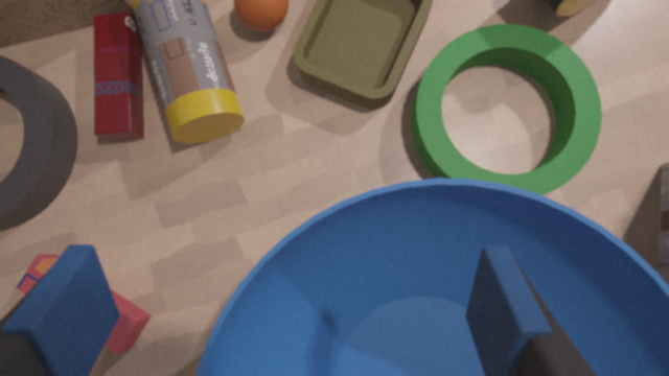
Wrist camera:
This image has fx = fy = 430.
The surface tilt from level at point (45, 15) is 90 degrees.
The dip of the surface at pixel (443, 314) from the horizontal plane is 0 degrees.
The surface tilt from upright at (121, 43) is 90 degrees.
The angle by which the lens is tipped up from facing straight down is 8 degrees.
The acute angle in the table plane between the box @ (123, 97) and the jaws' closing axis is 85 degrees.
